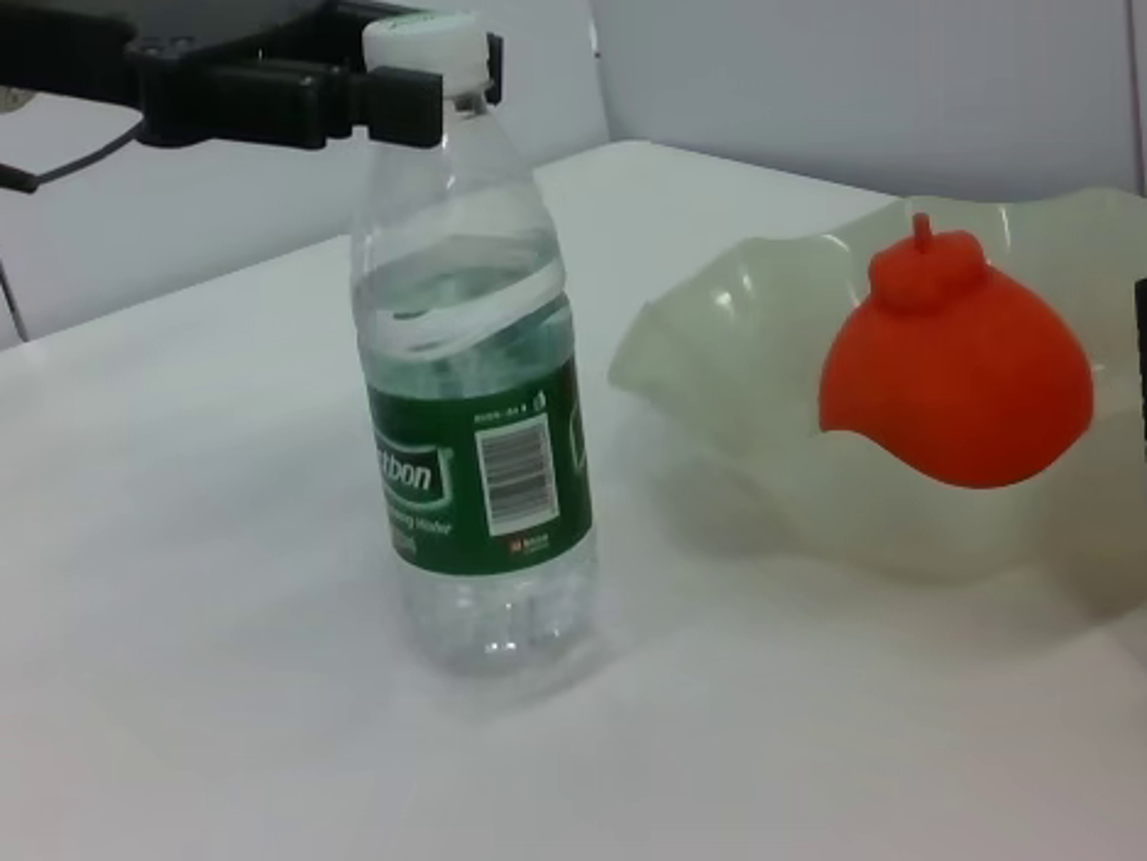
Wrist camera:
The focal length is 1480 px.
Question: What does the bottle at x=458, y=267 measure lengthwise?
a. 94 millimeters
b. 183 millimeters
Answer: b. 183 millimeters

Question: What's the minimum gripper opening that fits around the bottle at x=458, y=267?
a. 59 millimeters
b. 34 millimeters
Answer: a. 59 millimeters

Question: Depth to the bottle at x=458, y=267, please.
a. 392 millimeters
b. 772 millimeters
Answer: a. 392 millimeters

